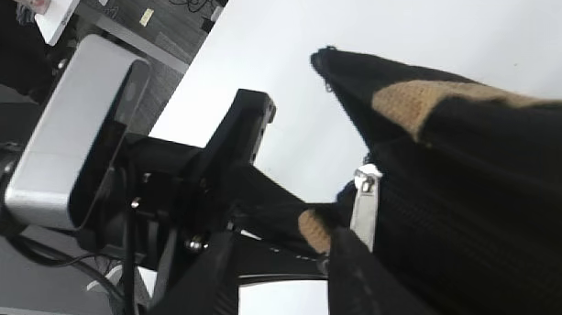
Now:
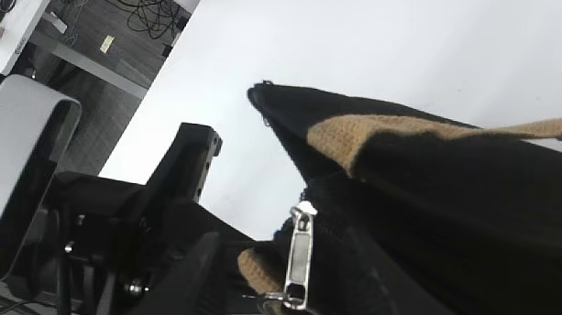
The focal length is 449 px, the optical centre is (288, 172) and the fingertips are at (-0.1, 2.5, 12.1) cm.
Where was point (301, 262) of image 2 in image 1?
[365, 222]
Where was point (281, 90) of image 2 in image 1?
[344, 56]
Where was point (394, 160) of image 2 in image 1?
[463, 125]
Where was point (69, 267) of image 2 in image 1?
[134, 223]
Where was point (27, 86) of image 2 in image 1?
[105, 46]
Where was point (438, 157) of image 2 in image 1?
[508, 123]
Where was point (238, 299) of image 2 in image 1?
[293, 261]
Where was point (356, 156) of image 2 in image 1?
[424, 120]
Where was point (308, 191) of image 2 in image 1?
[372, 155]
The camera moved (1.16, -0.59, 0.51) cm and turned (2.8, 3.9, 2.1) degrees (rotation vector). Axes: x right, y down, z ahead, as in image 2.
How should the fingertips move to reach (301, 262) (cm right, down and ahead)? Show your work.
Same point in image 1: (365, 222)
Lens distortion: small
Without the rotation = (365, 222) rotated by (-2.8, -3.9, -2.1) degrees = (336, 241)
Disparity in x = 336 - 301 = 35 px
Pixels from centre = 336 - 288 = 48 px
Depth = (focal length × move right - pixels from centre × move ahead) / disparity = (449 × 1.16 - 48 × 0.51) / 35 = (520.84 - 24.48) / 35 = 496.36 / 35 = 14.2 cm
Right of the camera = (x - centre x) × depth / focal length = (301 - 288) × 14.2 / 449 = 0.4 cm
Down from the camera = (y - centre y) × depth / focal length = (262 - 172) × 14.2 / 449 = 2.8 cm
Offset = (right, down, depth) - fingertips = (0.4, 2.8, 14.2) - (-0.1, 2.5, 12.1) = (0.5, 0.3, 2.1) cm
Between the fingers? no
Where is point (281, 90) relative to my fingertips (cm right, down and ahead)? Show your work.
Same point in image 1: (344, 56)
Lens distortion: small
Without the rotation = (344, 56) rotated by (-2.8, -3.9, -2.1) degrees = (309, 78)
Disparity in x = 309 - 281 = 28 px
Pixels from centre = 309 - 288 = 21 px
Depth = (focal length × move right - pixels from centre × move ahead) / disparity = (449 × 1.16 - 21 × 0.51) / 28 = (520.84 - 10.71) / 28 = 510.13 / 28 = 18.2 cm
Right of the camera = (x - centre x) × depth / focal length = (281 - 288) × 18.2 / 449 = -0.3 cm
Down from the camera = (y - centre y) × depth / focal length = (90 - 172) × 18.2 / 449 = -3.3 cm
Offset = (right, down, depth) - fingertips = (-0.3, -3.3, 18.2) - (-0.1, 2.5, 12.1) = (-0.2, -5.8, 6.1) cm
Between the fingers? no
